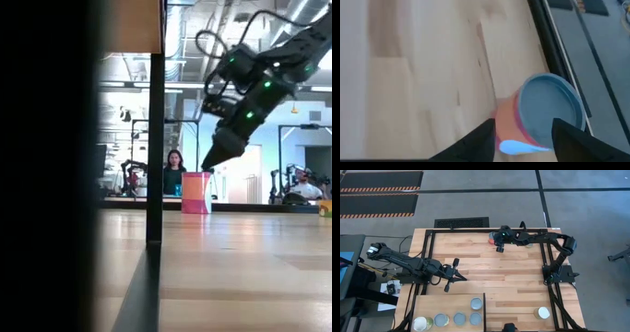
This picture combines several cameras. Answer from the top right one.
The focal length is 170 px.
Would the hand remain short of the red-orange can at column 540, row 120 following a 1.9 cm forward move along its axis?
yep

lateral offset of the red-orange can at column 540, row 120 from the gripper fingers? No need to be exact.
right 2 cm

